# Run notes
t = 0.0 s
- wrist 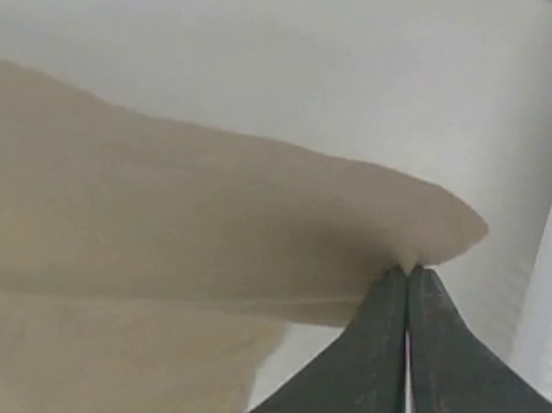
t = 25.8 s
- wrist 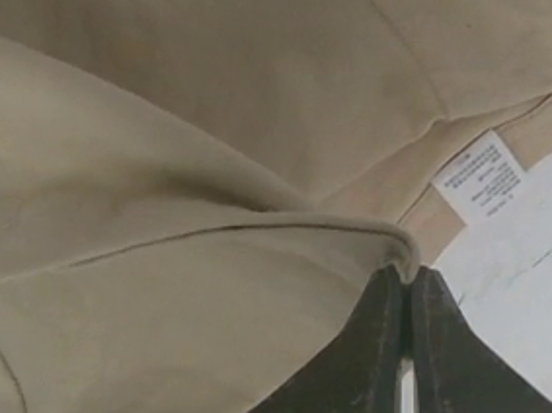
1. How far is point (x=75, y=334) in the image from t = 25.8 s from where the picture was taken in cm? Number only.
23.9
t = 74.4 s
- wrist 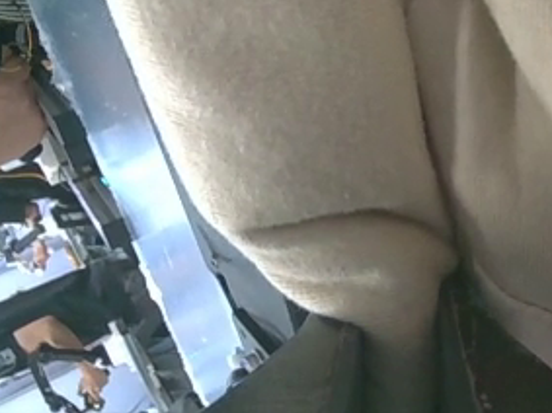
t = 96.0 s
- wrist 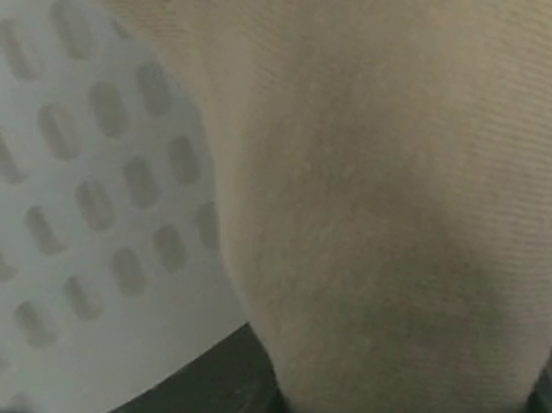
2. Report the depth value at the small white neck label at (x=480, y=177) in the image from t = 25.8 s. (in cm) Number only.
27.0
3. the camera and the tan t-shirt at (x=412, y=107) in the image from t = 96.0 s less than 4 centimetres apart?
No
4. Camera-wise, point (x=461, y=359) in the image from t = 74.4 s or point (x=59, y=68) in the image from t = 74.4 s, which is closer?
point (x=461, y=359) in the image from t = 74.4 s
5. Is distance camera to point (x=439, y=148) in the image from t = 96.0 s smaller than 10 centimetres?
Yes
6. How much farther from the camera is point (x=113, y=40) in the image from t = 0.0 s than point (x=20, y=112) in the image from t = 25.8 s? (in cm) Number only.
28.4
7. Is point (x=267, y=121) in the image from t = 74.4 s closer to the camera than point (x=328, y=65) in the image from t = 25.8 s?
Yes
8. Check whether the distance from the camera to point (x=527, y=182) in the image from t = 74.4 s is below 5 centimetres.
No
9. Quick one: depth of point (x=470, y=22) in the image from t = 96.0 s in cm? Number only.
7.7
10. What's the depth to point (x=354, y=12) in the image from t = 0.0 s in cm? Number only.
48.6
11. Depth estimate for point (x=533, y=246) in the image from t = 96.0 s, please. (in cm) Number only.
8.1
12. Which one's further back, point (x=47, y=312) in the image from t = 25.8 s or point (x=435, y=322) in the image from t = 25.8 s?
point (x=47, y=312) in the image from t = 25.8 s
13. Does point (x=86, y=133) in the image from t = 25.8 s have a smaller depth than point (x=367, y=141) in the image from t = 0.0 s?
Yes
